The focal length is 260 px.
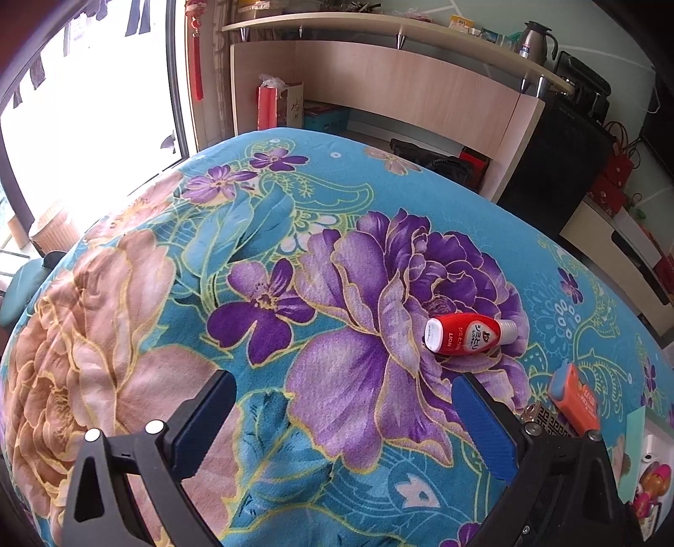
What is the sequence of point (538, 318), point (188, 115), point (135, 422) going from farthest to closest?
point (188, 115), point (538, 318), point (135, 422)

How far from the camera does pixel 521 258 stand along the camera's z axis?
0.219m

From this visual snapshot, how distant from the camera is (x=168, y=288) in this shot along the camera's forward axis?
0.149 meters

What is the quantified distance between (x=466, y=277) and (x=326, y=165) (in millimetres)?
192

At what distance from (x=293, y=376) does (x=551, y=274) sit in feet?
0.894

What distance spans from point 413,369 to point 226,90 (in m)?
1.400

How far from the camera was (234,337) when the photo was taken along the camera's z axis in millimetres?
143

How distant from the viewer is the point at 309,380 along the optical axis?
136 mm

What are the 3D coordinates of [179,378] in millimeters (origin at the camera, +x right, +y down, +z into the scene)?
(-93, 47, 121)

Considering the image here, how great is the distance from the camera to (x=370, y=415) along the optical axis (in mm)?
128

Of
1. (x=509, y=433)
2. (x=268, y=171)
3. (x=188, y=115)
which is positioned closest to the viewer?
(x=509, y=433)

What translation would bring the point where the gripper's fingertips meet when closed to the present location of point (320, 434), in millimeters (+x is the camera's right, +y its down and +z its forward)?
(-11, 36, -11)

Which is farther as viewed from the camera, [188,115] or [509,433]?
[188,115]

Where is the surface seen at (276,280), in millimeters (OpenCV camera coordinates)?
(-44, -11, 168)

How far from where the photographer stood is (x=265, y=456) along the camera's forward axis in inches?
4.26

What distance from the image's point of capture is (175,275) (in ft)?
0.507

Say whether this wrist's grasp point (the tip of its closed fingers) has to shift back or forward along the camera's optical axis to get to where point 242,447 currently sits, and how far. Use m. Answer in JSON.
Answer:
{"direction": "back", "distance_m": 0.022}

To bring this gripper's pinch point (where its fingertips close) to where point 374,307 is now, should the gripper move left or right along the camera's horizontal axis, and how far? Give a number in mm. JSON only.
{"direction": "right", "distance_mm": 21}

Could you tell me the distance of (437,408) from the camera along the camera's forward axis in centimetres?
13.6

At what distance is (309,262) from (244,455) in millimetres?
132

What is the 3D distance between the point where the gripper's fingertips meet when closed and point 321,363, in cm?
1.6

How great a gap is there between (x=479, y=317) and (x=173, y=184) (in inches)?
12.15

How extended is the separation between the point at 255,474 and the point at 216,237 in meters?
0.166

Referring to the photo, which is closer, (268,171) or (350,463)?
(350,463)

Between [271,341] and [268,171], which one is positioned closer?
[271,341]

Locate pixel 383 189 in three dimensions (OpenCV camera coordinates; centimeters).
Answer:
(4.4, -11.2, 25.1)

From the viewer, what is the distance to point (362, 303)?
0.169 meters
